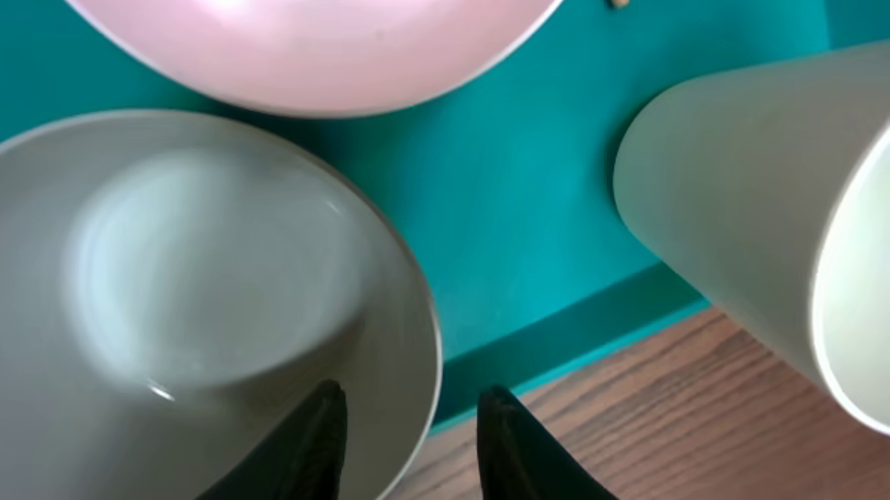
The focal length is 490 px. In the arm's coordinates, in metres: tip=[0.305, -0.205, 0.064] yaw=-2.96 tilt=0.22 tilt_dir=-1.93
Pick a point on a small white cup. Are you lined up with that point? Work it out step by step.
Small white cup: pixel (752, 164)
Going straight down, the gripper lands at: (394, 317)
Error right in the image ≈ 0.069 m
Error up in the image ≈ 0.046 m
Image right, in the arm's axes = (cos(yaw), sin(yaw)) = (cos(-2.96), sin(-2.96)) = (-0.984, -0.181)
Image up, in the arm's axes = (-sin(yaw), cos(yaw)) = (0.181, -0.984)
Move = error right × image right + error up × image up = 0.069 × (-0.984, -0.181) + 0.046 × (0.181, -0.984) = (-0.060, -0.058) m
Target = tip + move = (0.305, -0.205) + (-0.060, -0.058) = (0.245, -0.263) m
Length of the move = √((-0.060)² + (-0.058)²) = 0.083 m
Lined up (within 0.02 m)? 0.083 ≥ 0.02, so no
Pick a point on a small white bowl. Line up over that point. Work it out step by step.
Small white bowl: pixel (176, 275)
Going straight down, the gripper lands at: (394, 317)
Error right in the image ≈ -0.063 m
Error up in the image ≈ 0.006 m
Image right, in the arm's axes = (cos(yaw), sin(yaw)) = (cos(-2.96), sin(-2.96)) = (-0.984, -0.181)
Image up, in the arm's axes = (-sin(yaw), cos(yaw)) = (0.181, -0.984)
Move = error right × image right + error up × image up = -0.063 × (-0.984, -0.181) + 0.006 × (0.181, -0.984) = (0.063, 0.005) m
Target = tip + move = (0.305, -0.205) + (0.063, 0.005) = (0.368, -0.200) m
Length of the move = √(0.063² + 0.005²) = 0.063 m
Lined up already (within 0.02 m)? 0.063 ≥ 0.02, so no
